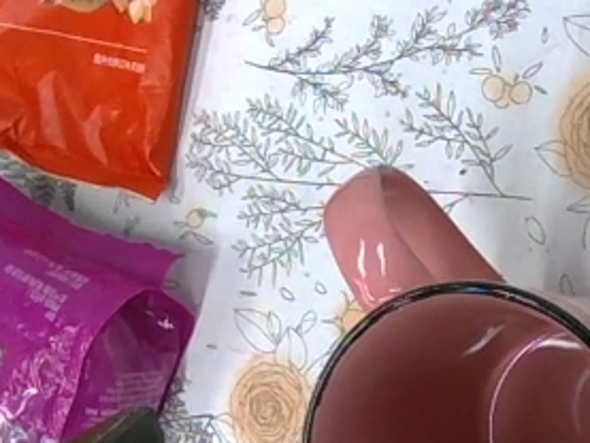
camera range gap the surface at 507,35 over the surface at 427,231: 9 centimeters
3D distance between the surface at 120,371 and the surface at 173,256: 5 centimeters
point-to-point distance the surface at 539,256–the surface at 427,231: 9 centimeters
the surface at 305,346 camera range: 36 centimeters
